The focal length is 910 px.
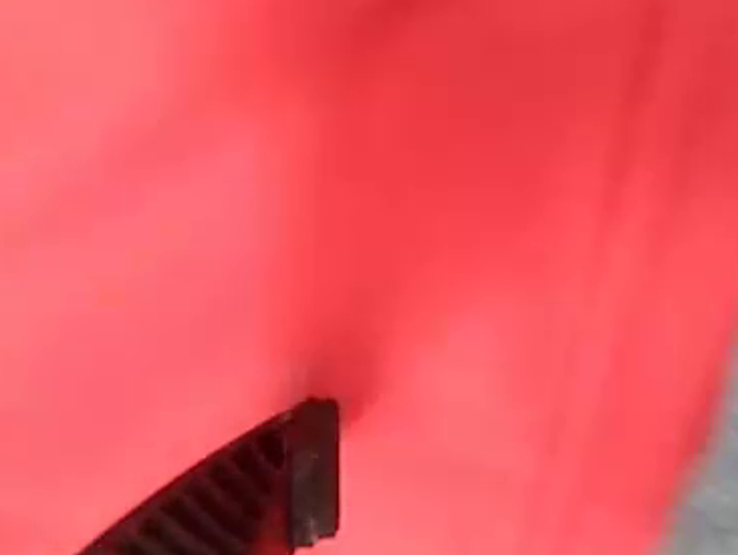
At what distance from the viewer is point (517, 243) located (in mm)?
128

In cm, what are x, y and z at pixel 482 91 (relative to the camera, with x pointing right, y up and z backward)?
(1.5, 2.4, -11.6)

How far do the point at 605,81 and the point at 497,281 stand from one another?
0.033 meters

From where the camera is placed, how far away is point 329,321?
13.7 centimetres

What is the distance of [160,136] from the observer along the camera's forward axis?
119mm

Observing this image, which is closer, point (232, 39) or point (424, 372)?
point (232, 39)

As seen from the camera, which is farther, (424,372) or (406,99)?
(424,372)

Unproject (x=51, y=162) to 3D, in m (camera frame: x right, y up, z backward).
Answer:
(-0.042, 0.015, -0.121)

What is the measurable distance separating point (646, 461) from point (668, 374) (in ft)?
0.066

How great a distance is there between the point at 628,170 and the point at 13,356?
94 mm

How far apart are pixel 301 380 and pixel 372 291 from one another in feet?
0.064

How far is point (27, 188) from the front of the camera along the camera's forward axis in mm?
123

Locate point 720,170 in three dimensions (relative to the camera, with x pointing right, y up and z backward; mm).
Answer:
(47, 14, -120)

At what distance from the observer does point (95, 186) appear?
124mm

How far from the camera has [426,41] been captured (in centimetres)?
11.2

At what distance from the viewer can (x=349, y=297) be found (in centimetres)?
13.5

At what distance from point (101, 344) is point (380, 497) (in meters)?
0.053

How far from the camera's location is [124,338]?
0.137 metres

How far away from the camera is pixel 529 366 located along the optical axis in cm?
14.0

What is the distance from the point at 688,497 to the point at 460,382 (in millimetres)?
59

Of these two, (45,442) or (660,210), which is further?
(45,442)
